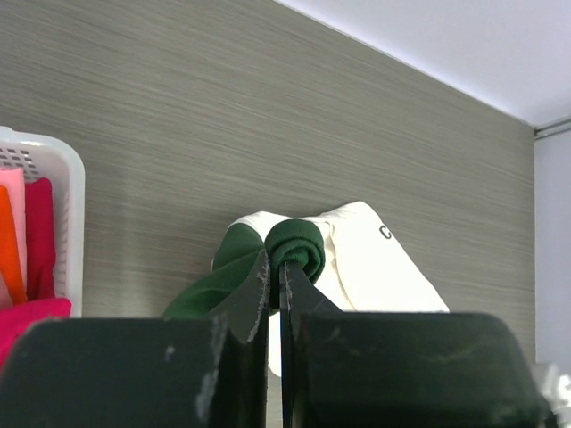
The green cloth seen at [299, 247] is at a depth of 5.9 inches.
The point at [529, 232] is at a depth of 31.7 inches.
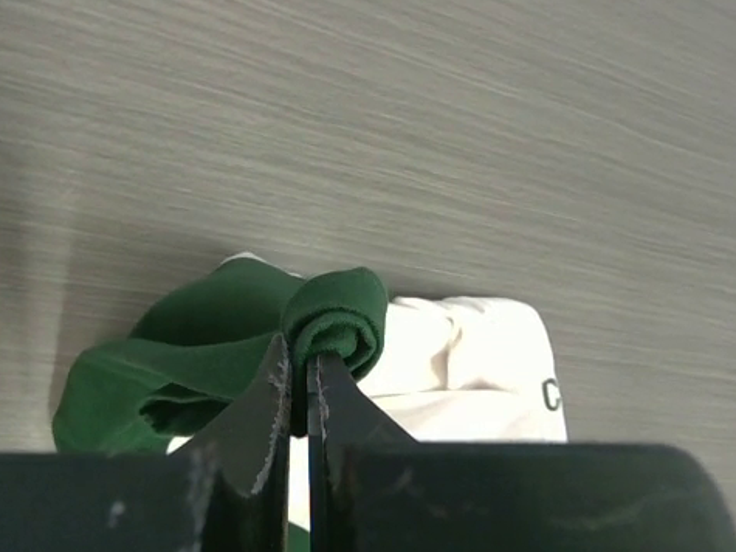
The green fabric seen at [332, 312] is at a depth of 5.7 inches.
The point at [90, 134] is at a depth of 14.6 inches.
